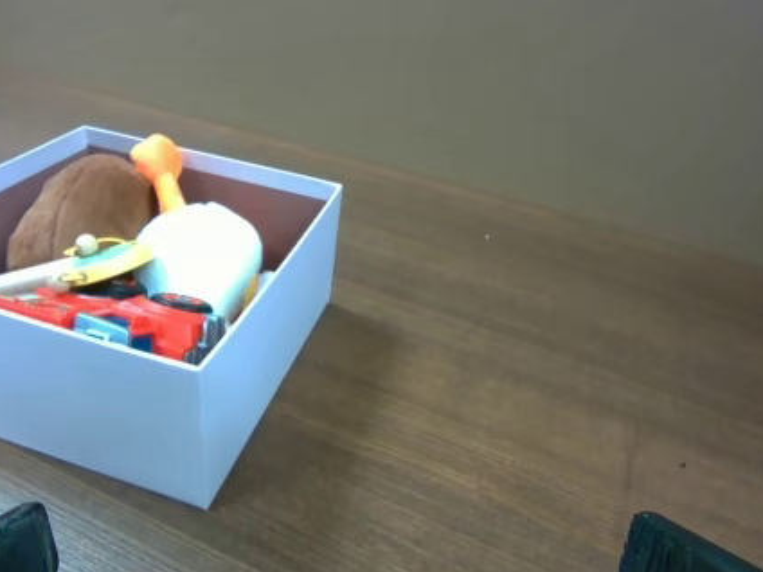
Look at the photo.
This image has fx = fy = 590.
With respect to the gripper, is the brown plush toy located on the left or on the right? left
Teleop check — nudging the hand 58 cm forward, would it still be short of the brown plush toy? no
